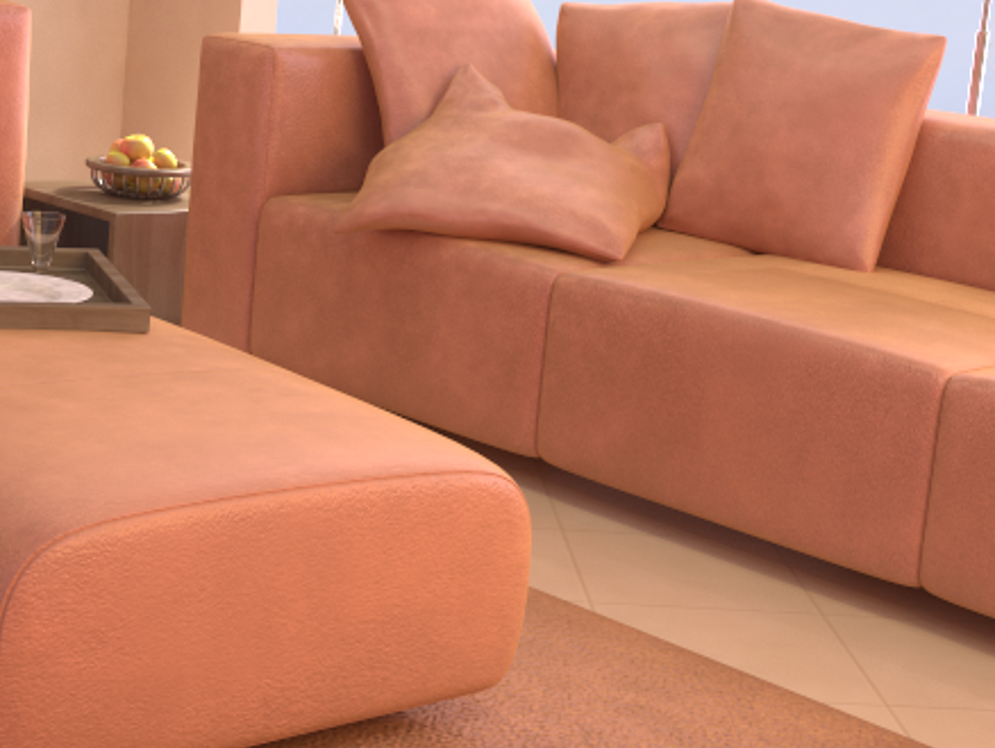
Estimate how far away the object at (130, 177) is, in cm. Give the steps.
Edges: (83, 162), (191, 176)
True size: about 23.4 cm
Apparent size = sqrt((191 - 83)^2 + (176 - 162)^2) = 109 px
Focal length: about 2010 px
Distance = focal length * true size / apparent size = 2010 * 23.4 / 109 = 431.5 cm
